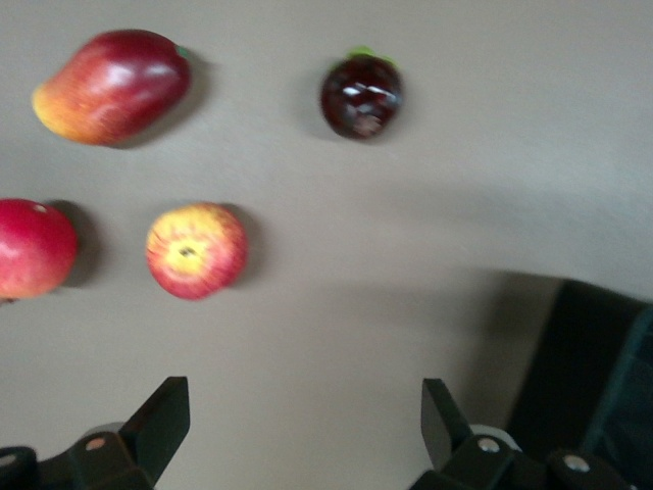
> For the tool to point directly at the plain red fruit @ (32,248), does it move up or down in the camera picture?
up
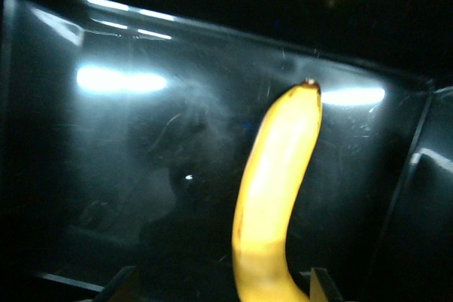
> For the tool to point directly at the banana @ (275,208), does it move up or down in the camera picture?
up
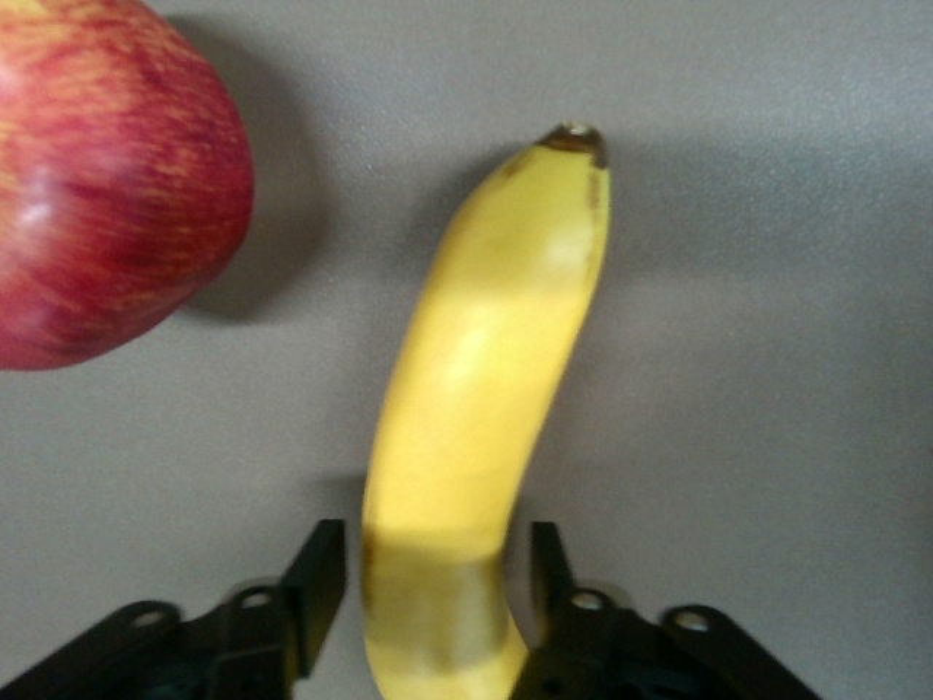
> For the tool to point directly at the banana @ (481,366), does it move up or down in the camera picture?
up
